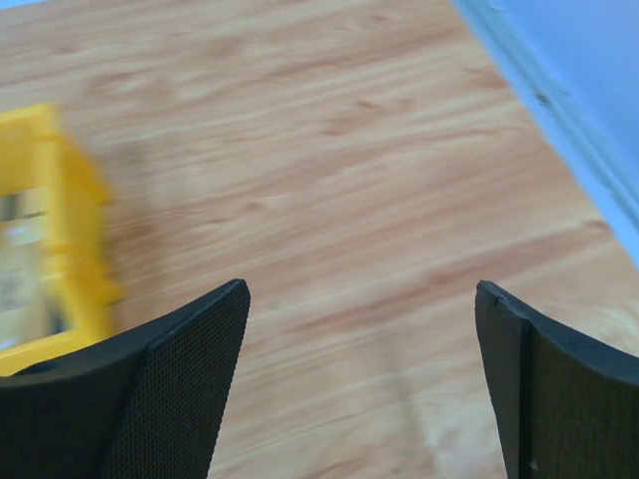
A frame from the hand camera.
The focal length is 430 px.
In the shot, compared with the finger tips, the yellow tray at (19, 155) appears higher.
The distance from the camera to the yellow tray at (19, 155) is 31.2cm.
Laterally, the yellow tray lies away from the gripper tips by 25.8cm left.
